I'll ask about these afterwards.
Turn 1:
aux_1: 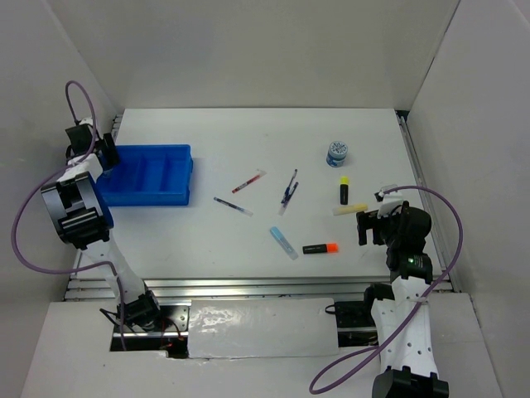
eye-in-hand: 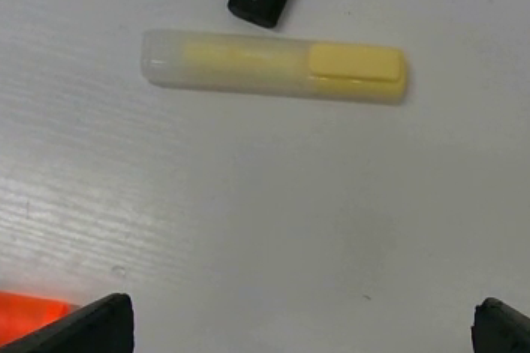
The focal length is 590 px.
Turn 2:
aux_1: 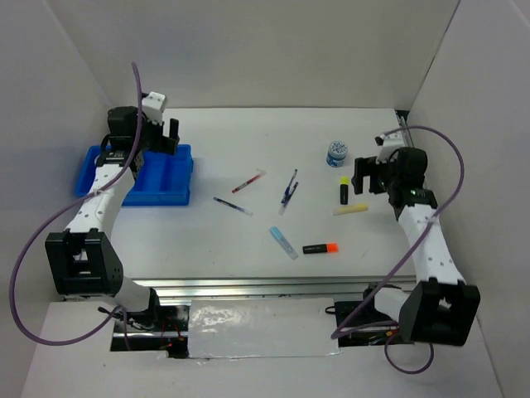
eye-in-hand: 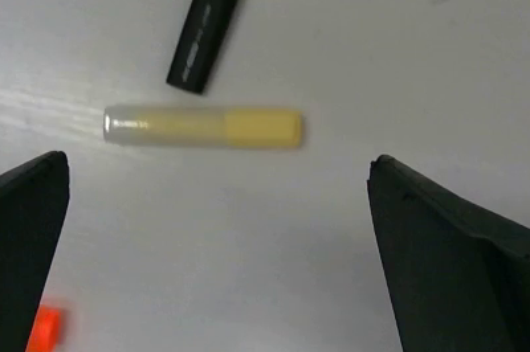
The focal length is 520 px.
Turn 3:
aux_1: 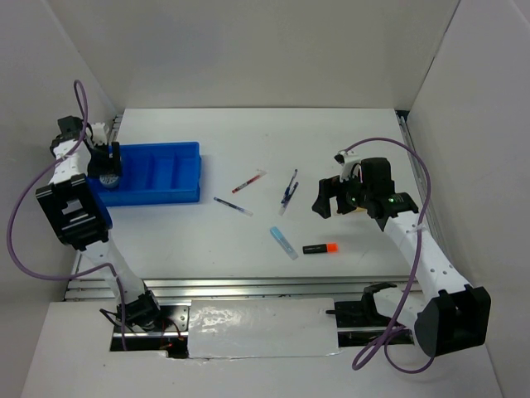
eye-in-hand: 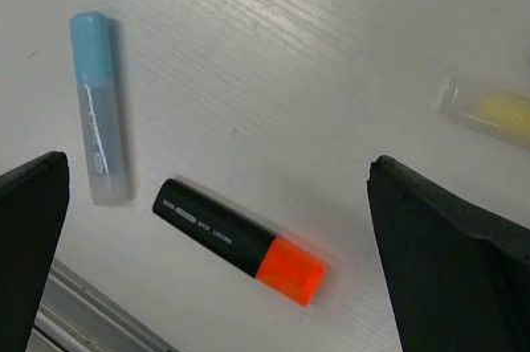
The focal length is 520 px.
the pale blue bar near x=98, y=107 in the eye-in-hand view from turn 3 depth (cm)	31.5
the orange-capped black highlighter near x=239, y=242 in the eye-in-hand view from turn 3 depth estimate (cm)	29.1
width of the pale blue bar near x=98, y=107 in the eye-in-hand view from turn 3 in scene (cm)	2.4
